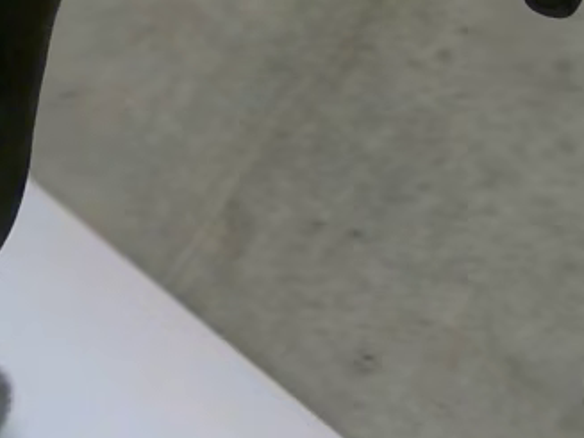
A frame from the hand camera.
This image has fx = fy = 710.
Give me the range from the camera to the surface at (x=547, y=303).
Maybe 615 millimeters.
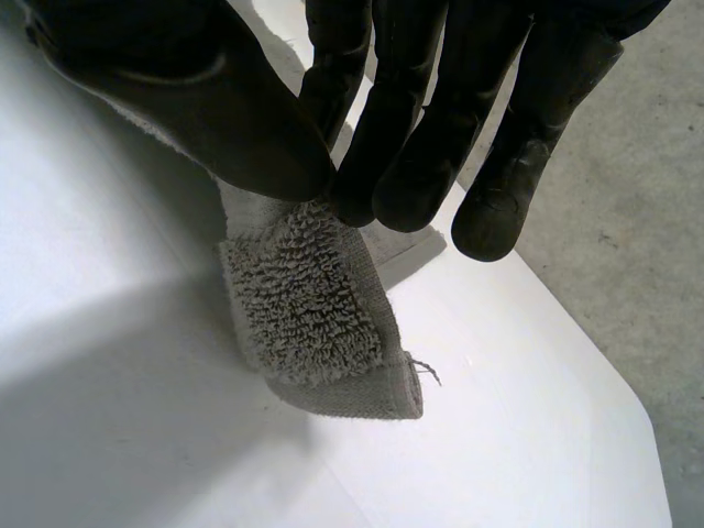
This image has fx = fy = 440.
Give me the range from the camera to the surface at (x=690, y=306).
Maybe 578 millimeters.
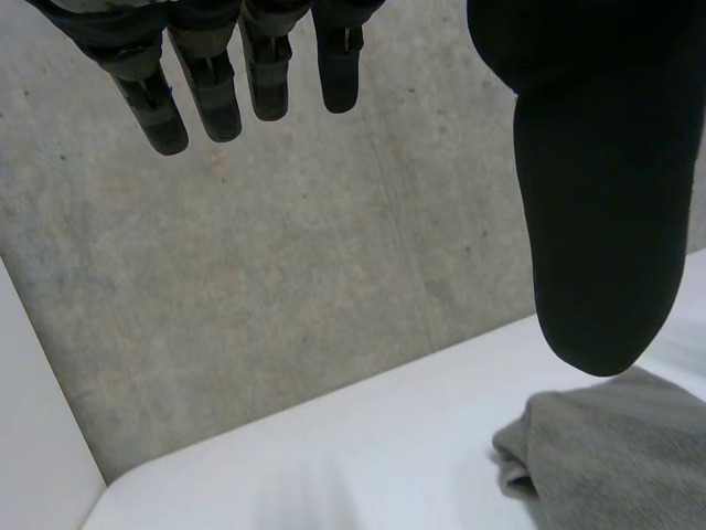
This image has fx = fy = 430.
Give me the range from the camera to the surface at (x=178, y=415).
Maybe 680 millimeters.
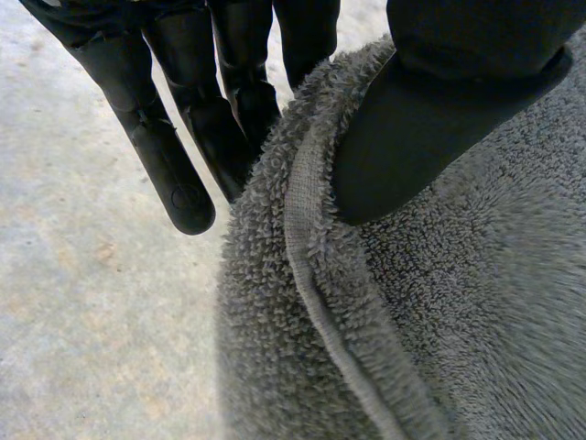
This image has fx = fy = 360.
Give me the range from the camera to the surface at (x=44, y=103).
Maybe 592 millimeters.
